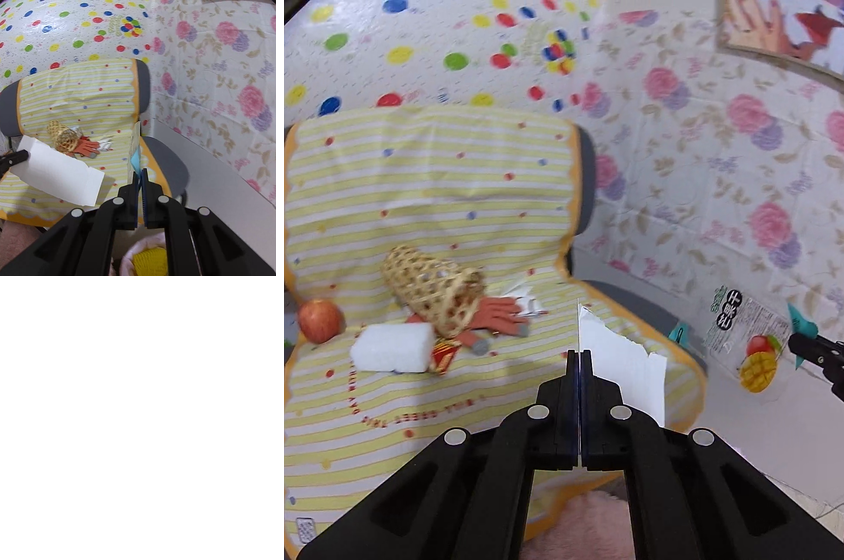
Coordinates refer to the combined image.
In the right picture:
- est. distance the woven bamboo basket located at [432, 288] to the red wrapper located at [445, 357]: 9 centimetres
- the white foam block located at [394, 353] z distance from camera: 25 centimetres
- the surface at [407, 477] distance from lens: 4 centimetres
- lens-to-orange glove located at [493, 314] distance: 38 centimetres
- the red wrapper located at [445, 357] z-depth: 29 centimetres
